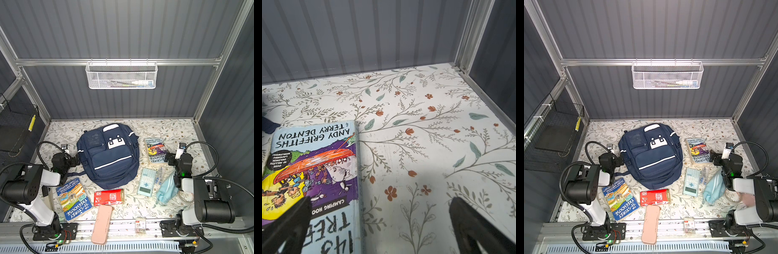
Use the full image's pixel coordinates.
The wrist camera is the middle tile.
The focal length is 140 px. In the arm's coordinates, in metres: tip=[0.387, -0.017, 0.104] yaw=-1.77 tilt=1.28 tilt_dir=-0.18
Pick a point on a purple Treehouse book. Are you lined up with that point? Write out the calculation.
Purple Treehouse book: pixel (317, 176)
Going straight down, the gripper lands at: (385, 237)
Gap right in the picture ≈ -0.086 m
Gap up in the picture ≈ 0.058 m
Picture right, in the arm's axes = (cos(yaw), sin(yaw)) = (cos(-1.77), sin(-1.77)) = (-0.198, -0.980)
Picture up, in the arm's axes = (-sin(yaw), cos(yaw)) = (0.980, -0.198)
Move = gap right × picture right + gap up × picture up = -0.086 × (-0.198, -0.980) + 0.058 × (0.980, -0.198) = (0.074, 0.073) m
Target = tip + move = (0.387, -0.017) + (0.074, 0.073) = (0.461, 0.056) m
Distance to move = √(0.074² + 0.073²) = 0.104 m
Lined up (within 0.02 m)? 0.104 ≥ 0.02, so no
